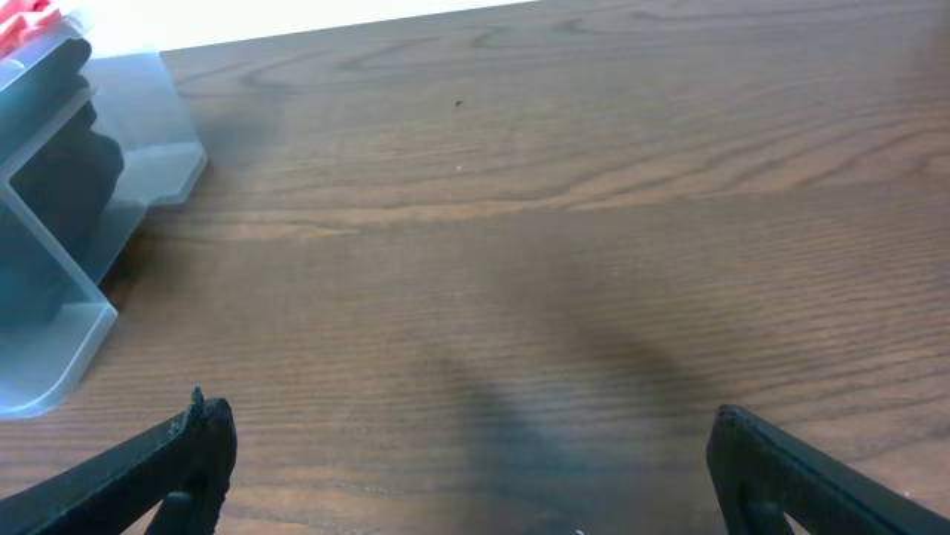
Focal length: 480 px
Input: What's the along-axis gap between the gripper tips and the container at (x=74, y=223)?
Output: 21.3 cm
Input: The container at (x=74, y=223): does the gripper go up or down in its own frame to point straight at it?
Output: down
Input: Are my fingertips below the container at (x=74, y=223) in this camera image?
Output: yes
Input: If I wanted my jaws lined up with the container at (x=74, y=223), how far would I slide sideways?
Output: left 25.3 cm
